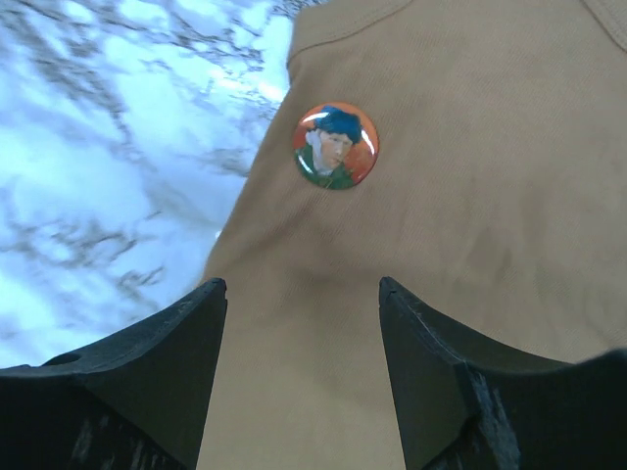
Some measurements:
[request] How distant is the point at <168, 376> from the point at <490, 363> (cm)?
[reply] Approximately 7.2 cm
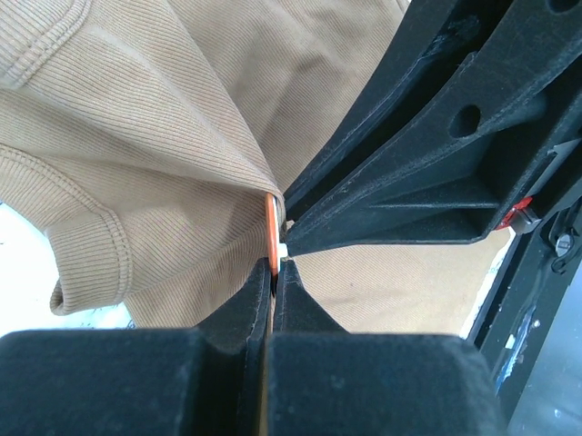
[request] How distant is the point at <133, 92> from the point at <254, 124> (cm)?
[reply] Approximately 8.7 cm
